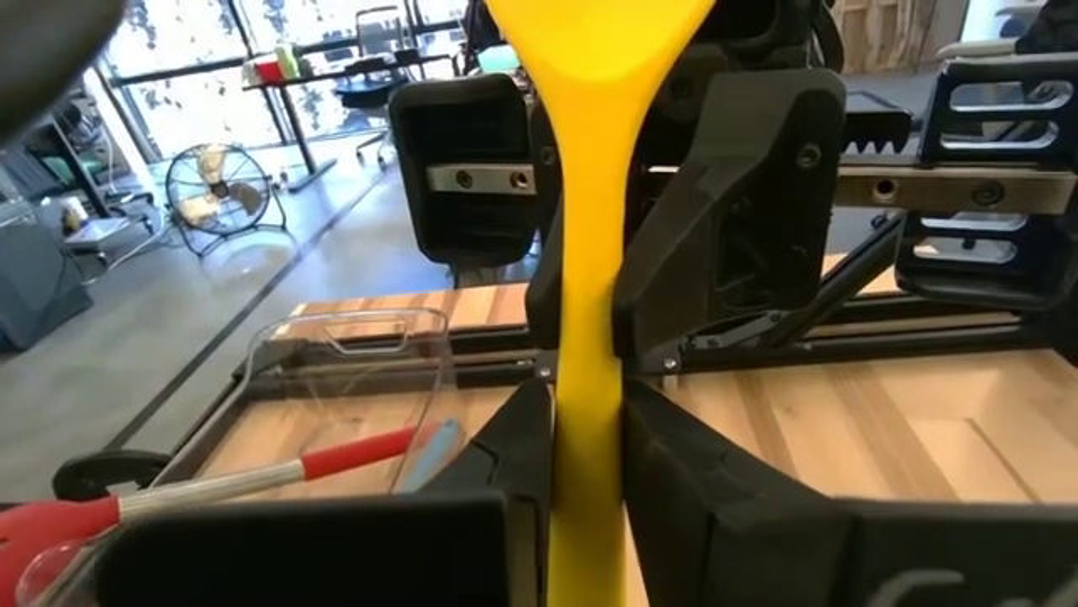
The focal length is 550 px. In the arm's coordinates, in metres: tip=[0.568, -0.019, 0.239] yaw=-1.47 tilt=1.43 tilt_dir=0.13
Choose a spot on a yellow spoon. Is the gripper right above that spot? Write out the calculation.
Yellow spoon: pixel (597, 48)
Going straight down, the gripper lands at: (593, 403)
Error right in the image ~ 0.009 m
Error up in the image ~ 0.016 m
Image right, in the arm's axes = (cos(yaw), sin(yaw)) = (cos(-1.47), sin(-1.47)) = (0.101, -0.995)
Image up, in the arm's axes = (-sin(yaw), cos(yaw)) = (0.995, 0.101)
Move = error right * image right + error up * image up = 0.009 * (0.101, -0.995) + 0.016 * (0.995, 0.101) = (0.017, -0.007) m
New position = tip + move = (0.568, -0.019) + (0.017, -0.007) = (0.585, -0.026) m
Length of the move = sqrt(0.017**2 + (-0.007)**2) = 0.018 m
Lined up (within 0.02 m)? 0.018 < 0.02, so yes
